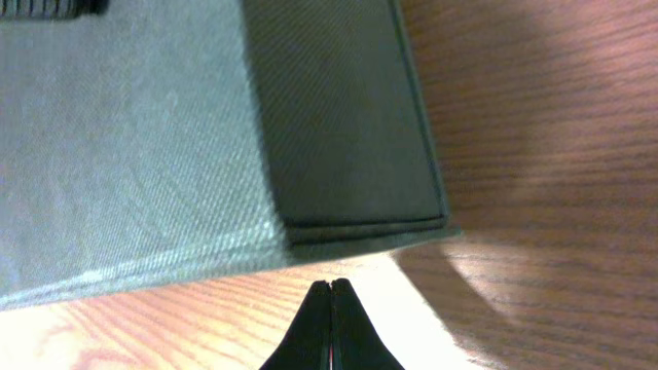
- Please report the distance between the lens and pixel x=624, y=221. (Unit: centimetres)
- 8.3cm
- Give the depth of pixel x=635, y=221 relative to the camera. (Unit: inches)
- 3.2in
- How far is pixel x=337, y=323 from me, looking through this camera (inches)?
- 2.7in
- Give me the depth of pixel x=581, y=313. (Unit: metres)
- 0.087m
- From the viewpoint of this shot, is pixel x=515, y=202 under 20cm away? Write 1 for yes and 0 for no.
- 1
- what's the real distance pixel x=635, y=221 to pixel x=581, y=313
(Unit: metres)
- 0.027m
